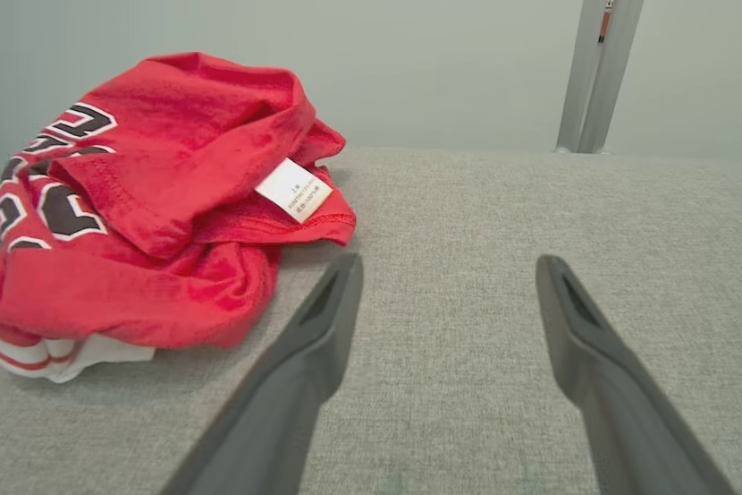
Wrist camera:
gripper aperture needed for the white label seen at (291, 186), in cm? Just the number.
3.0

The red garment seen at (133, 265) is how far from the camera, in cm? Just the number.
19.5

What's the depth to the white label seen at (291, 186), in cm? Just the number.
23.4

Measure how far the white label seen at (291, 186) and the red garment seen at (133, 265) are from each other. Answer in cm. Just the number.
8.2

